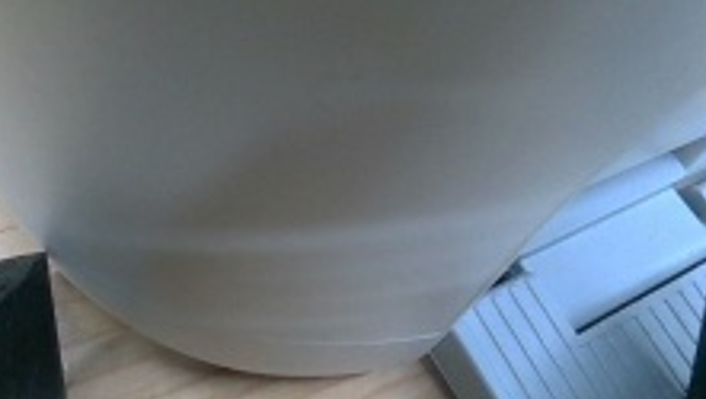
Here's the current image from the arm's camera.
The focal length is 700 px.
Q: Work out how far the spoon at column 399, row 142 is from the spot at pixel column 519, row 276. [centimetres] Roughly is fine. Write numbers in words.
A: No spoon in view
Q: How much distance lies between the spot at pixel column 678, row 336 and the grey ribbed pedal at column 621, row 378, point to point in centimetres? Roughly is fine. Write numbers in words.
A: One centimetre
